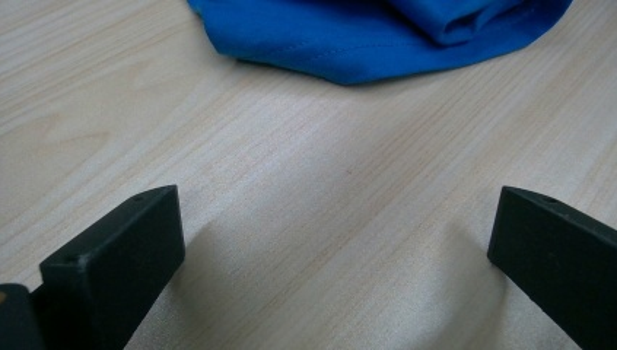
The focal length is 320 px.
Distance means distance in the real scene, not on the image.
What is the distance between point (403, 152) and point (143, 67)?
11.1 cm

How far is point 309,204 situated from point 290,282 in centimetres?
2.5

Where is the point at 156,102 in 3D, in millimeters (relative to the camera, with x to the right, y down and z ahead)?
(-59, -28, 123)

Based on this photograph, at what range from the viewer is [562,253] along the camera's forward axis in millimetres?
65

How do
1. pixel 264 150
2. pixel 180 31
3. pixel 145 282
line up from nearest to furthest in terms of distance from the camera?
1. pixel 145 282
2. pixel 264 150
3. pixel 180 31

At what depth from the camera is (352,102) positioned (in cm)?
12.4

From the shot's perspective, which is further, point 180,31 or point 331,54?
point 180,31

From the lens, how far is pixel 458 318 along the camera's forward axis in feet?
0.29

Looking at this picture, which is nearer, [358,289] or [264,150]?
[358,289]

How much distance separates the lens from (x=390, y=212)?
10.4 centimetres

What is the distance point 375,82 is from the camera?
128 mm

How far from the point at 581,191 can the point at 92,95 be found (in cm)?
18.3

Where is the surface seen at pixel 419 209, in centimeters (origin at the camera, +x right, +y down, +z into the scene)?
(3.6, 1.1, 10.4)

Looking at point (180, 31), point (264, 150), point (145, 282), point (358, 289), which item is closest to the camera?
point (145, 282)

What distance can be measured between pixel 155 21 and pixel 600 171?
0.19m

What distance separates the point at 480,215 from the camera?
0.339ft

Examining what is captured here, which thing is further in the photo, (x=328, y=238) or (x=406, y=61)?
(x=406, y=61)

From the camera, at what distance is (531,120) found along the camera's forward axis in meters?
0.12

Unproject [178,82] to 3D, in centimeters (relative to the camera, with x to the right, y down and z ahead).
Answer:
(-5.3, -3.8, 12.8)

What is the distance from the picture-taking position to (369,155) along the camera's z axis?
0.11 m

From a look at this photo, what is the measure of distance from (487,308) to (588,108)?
93 millimetres

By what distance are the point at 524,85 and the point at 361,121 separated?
0.07 metres

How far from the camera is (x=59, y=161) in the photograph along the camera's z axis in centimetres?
11.1
